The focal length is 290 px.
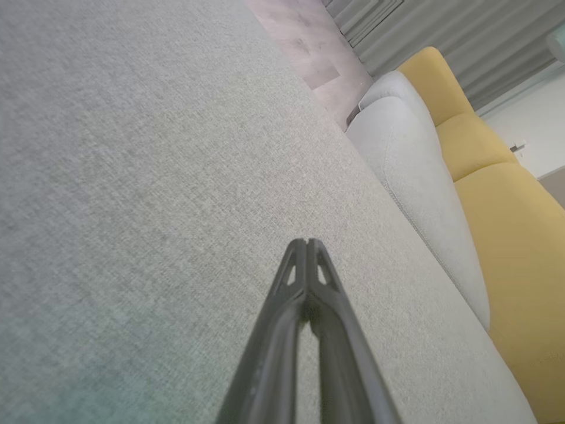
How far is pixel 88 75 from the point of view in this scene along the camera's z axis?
14.6cm

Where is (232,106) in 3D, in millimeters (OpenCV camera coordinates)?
(-35, -75, 213)

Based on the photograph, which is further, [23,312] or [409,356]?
[409,356]

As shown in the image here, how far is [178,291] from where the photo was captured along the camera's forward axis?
12.7 centimetres

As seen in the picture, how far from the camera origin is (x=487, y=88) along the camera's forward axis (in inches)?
114.40

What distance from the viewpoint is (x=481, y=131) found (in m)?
1.82

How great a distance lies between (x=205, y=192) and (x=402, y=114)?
45.53 inches

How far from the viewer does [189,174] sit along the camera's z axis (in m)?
0.16

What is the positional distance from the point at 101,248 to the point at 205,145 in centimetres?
8.4

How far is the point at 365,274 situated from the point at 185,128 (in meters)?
0.17

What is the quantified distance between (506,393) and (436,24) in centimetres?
348.8

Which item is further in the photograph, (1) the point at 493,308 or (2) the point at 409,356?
(1) the point at 493,308

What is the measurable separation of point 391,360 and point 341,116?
168.4 centimetres

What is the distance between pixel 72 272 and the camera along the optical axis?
0.11 metres

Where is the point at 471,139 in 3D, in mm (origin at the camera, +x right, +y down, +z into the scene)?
(1235, -478, 1800)

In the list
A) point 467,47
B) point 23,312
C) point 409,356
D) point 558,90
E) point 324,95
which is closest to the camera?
point 23,312

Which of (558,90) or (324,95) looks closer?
(324,95)

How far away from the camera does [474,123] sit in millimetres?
1987

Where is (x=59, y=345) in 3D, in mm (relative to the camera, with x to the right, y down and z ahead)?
(-74, 44, 96)

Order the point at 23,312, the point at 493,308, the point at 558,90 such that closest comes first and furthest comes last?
the point at 23,312, the point at 493,308, the point at 558,90

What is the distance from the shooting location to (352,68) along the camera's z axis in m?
2.65

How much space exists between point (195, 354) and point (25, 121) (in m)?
0.12

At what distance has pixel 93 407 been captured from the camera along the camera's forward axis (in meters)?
0.10
